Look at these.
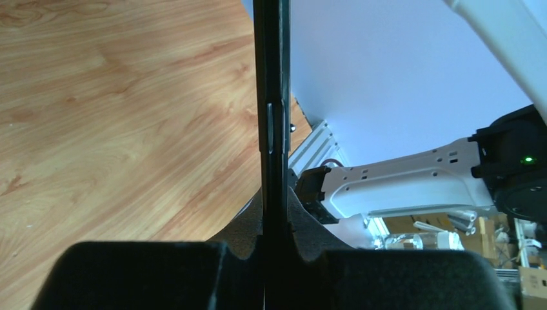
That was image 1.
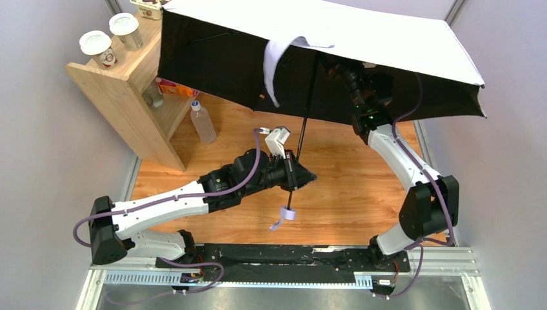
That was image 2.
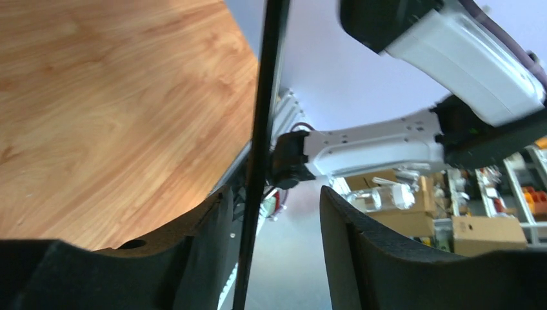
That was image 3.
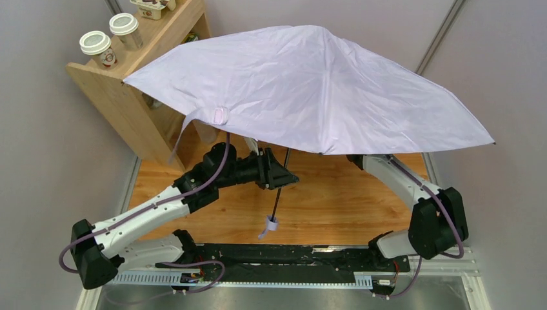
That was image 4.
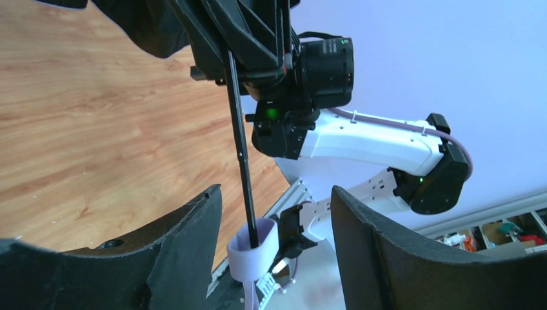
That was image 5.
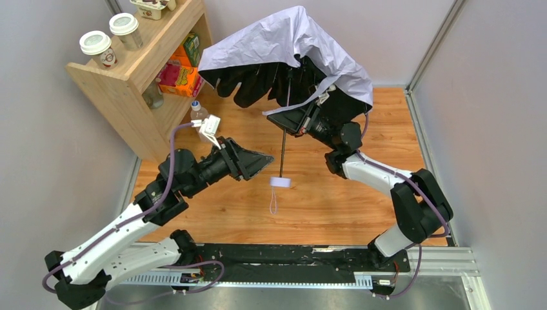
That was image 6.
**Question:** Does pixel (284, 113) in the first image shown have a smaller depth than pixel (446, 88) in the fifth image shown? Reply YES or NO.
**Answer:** YES.

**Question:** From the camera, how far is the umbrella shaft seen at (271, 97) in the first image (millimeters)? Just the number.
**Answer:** 69

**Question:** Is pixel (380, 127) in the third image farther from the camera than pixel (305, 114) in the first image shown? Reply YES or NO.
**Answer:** NO.

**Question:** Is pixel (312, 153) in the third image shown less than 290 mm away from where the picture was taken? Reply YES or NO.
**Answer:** NO.

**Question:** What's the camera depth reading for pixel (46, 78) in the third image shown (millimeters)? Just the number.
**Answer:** 314

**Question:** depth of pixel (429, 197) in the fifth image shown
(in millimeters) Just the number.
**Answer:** 391

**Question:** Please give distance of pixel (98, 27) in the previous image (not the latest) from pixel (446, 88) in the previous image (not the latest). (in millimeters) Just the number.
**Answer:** 772

